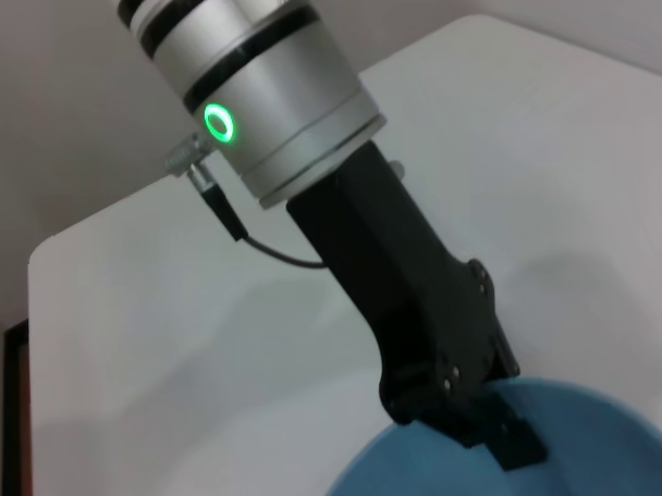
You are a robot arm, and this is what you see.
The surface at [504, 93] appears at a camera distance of 642 mm.
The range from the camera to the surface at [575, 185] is 504 mm.
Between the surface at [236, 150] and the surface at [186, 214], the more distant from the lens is the surface at [186, 214].
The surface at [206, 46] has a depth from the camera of 240 mm.
